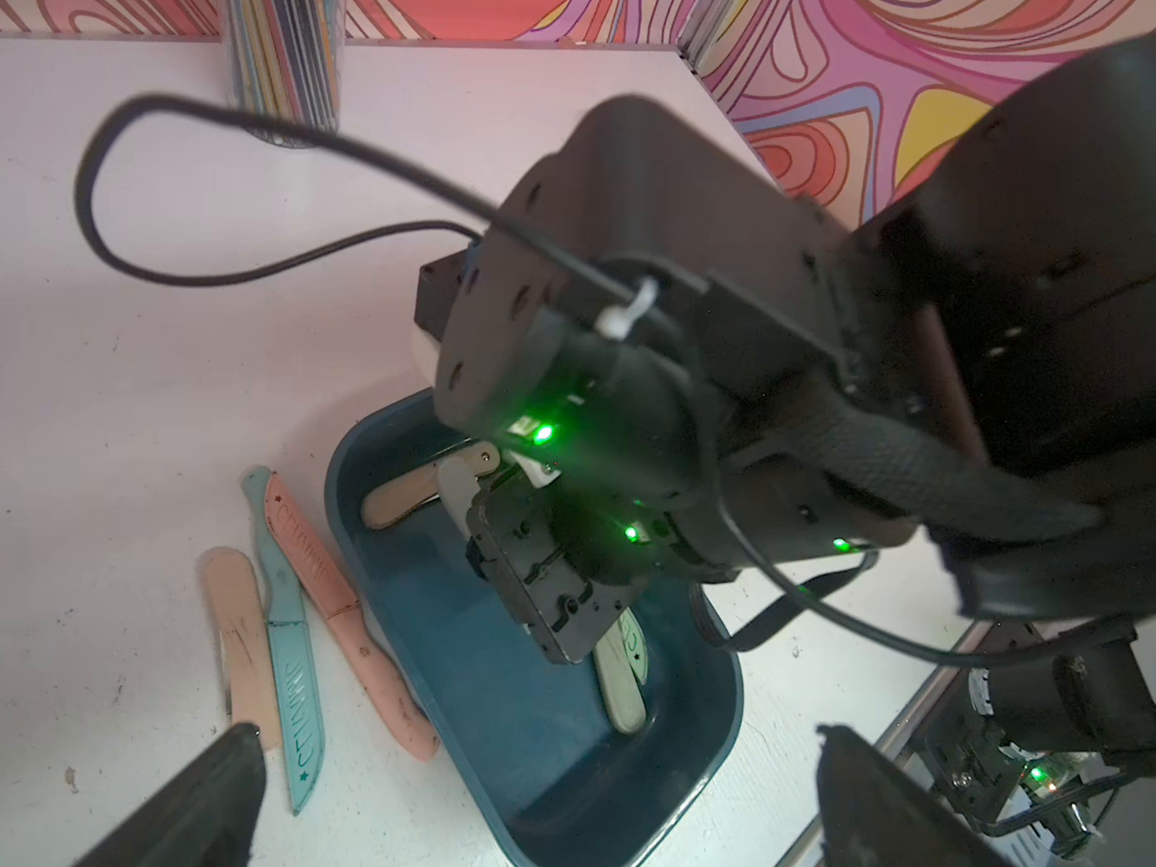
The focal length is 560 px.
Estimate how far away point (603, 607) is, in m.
0.206
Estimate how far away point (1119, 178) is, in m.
0.092
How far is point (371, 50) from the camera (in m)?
0.535
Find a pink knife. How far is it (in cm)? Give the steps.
Pixel: (295, 537)
Opposite edges: (266, 486), (429, 758)
Size in pixels = sqrt((429 - 266)**2 + (758 - 486)**2) = 317 px
Actual size ~ 16.5 cm
Distance = focal length * actual size / size in pixels = 560 * 16.5 / 317 = 29.1 cm
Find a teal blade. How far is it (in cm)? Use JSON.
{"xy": [284, 620], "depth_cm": 29.0}
